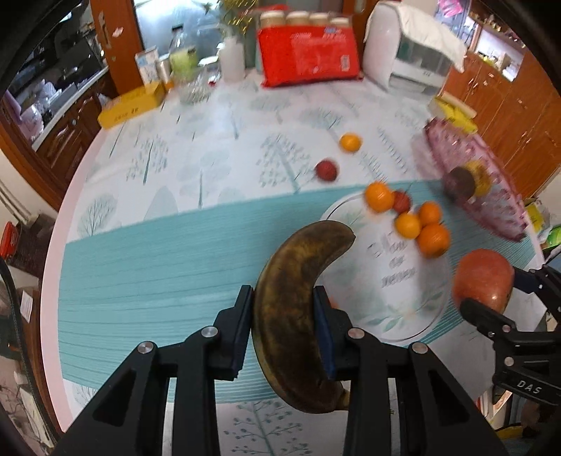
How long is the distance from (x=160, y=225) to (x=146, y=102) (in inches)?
14.81

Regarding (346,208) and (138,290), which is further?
(346,208)

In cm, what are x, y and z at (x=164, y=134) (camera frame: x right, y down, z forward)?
(-22.2, -20.1, 34.2)

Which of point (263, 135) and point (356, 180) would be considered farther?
point (263, 135)

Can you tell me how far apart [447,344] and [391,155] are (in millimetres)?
308

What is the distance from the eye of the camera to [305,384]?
8.1 centimetres

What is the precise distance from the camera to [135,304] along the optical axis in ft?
0.67

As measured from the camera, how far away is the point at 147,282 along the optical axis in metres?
0.22

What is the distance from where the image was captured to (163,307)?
20.6cm

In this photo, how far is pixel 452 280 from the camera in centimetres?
22.0

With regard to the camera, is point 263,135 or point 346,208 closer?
point 346,208

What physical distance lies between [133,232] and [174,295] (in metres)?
0.11

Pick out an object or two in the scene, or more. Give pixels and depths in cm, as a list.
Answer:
- brown overripe banana (298, 305): 10.1 cm

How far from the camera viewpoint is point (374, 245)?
0.24 meters

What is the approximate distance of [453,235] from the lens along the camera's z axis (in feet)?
0.82

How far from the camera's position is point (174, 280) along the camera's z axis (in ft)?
0.72

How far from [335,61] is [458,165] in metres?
0.39

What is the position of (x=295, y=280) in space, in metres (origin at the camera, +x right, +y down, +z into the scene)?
(0.008, 0.022, 0.109)
